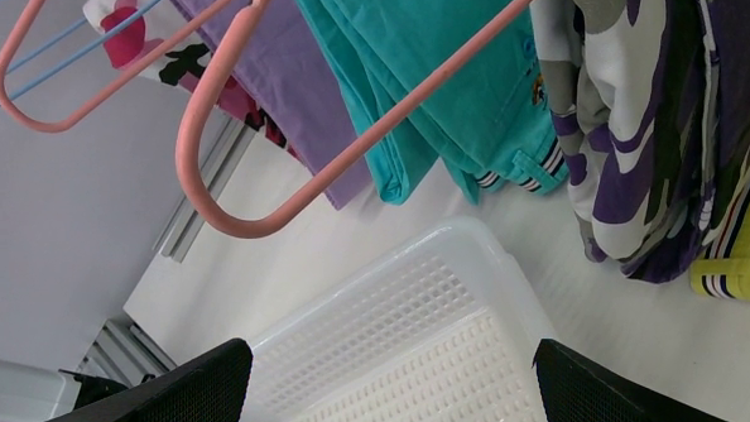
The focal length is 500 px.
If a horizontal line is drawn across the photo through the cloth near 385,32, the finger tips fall below it.
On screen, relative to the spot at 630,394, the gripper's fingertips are higher.
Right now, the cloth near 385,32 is 0.24 meters from the gripper tips.
